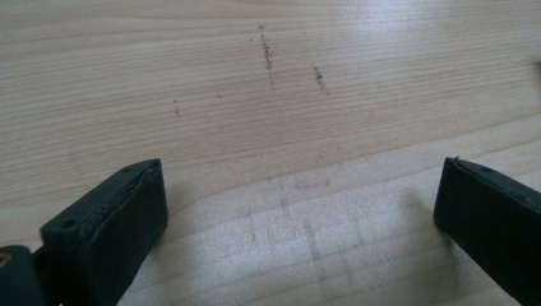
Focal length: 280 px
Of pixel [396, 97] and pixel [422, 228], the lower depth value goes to pixel [422, 228].
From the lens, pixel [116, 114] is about 11.9 cm away.
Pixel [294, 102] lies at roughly 12.0 cm from the camera.
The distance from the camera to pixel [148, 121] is 11.7 cm.
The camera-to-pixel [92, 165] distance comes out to 10.9 cm.
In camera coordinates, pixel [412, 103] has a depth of 11.9 cm.
